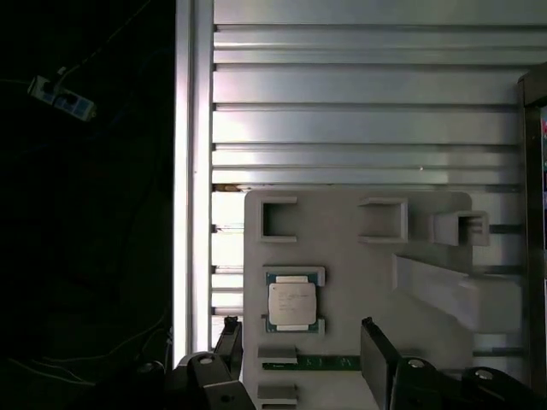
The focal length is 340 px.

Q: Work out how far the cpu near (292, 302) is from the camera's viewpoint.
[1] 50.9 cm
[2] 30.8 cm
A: 2
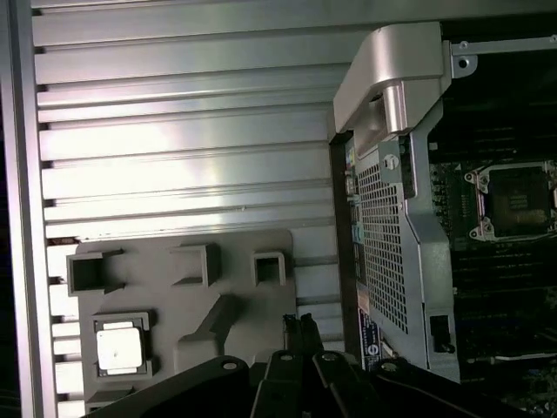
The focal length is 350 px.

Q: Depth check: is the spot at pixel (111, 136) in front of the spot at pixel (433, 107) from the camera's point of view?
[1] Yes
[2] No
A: 2
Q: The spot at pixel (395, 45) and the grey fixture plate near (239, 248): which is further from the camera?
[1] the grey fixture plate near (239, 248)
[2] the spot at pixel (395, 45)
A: 1
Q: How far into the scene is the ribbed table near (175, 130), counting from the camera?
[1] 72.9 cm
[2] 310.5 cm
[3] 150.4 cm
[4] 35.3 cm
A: 4
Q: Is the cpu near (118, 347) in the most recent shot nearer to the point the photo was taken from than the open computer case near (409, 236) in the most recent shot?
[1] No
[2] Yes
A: 1
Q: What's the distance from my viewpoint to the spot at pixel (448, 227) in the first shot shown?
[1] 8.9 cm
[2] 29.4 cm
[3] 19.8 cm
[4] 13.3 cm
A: 2
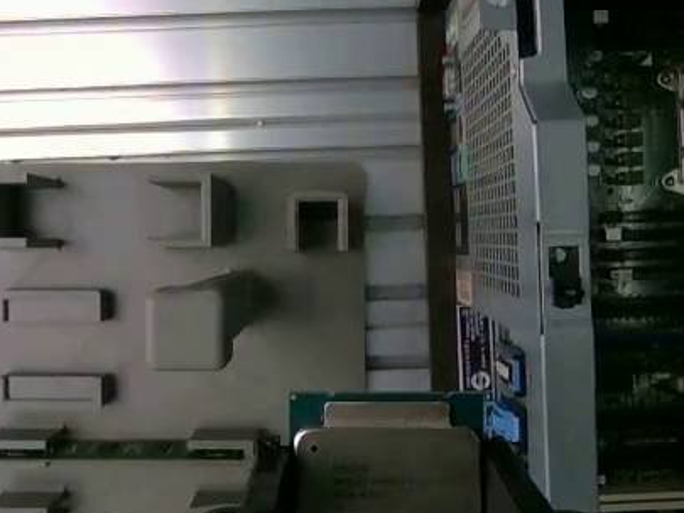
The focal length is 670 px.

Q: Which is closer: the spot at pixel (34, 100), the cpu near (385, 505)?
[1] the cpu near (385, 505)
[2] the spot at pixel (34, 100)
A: 1
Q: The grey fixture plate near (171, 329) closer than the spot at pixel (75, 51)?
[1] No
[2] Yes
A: 2
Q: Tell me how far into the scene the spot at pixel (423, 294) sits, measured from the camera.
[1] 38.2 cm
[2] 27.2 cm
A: 1
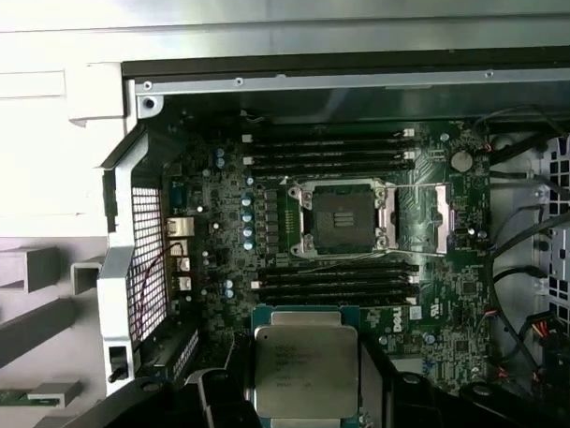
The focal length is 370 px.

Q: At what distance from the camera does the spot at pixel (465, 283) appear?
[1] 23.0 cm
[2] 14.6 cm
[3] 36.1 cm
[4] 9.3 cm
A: 3
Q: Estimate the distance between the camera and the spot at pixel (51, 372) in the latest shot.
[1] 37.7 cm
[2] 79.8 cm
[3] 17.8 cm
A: 1
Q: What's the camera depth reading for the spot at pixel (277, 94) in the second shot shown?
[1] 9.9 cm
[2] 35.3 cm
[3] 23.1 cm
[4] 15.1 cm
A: 2
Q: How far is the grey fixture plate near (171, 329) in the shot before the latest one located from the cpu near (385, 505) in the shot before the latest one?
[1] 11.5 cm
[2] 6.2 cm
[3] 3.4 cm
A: 1
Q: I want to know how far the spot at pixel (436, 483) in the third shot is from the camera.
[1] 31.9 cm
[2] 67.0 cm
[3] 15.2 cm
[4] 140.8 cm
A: 3
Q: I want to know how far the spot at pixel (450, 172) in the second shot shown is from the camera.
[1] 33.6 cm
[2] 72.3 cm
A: 1
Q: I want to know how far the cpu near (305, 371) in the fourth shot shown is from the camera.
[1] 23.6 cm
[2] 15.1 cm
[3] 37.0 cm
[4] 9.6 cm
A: 2
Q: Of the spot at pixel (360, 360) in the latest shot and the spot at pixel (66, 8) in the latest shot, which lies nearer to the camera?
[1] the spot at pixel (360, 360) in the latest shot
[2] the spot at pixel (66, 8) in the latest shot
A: 1
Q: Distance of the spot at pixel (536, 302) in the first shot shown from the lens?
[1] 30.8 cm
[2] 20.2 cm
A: 1
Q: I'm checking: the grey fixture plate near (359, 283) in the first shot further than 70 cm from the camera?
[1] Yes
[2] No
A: 2
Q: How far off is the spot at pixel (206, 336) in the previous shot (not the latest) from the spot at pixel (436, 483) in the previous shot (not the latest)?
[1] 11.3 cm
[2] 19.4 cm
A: 1
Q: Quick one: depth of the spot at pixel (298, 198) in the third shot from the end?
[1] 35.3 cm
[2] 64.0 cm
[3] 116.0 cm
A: 1
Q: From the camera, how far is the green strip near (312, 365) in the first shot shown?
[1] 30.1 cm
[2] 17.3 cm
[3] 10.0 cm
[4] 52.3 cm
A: 1
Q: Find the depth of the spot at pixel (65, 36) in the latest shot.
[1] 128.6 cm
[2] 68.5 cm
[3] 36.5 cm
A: 3
